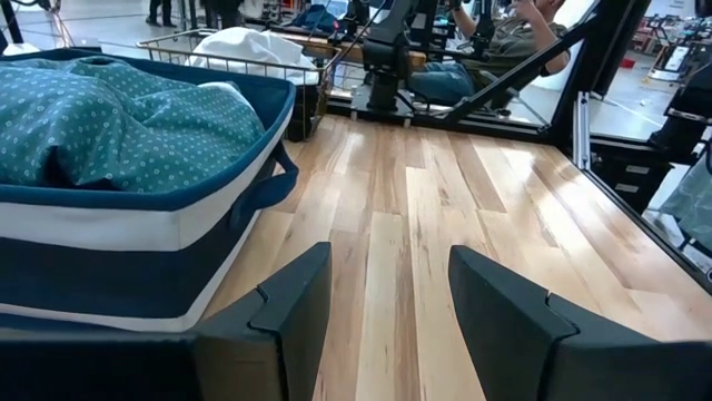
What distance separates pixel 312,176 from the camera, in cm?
48.1 cm

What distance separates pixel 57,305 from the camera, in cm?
24.7 cm

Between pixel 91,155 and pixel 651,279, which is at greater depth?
pixel 651,279

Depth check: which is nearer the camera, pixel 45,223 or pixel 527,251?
pixel 45,223

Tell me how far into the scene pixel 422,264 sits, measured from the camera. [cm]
35.6 cm

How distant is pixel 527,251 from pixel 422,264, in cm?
12.8 cm

